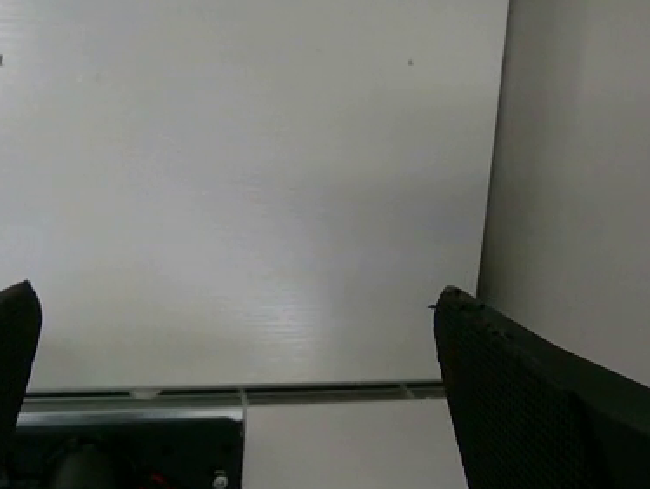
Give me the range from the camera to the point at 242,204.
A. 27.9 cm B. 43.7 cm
B.

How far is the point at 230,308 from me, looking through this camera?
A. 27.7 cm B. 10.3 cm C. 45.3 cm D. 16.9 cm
C.

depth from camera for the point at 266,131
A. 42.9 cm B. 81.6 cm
A.

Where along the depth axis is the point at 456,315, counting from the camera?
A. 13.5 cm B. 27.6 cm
A.

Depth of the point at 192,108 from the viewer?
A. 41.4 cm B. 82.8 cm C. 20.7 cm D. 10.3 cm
A.

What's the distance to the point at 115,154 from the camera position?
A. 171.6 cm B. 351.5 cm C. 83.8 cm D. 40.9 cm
D.

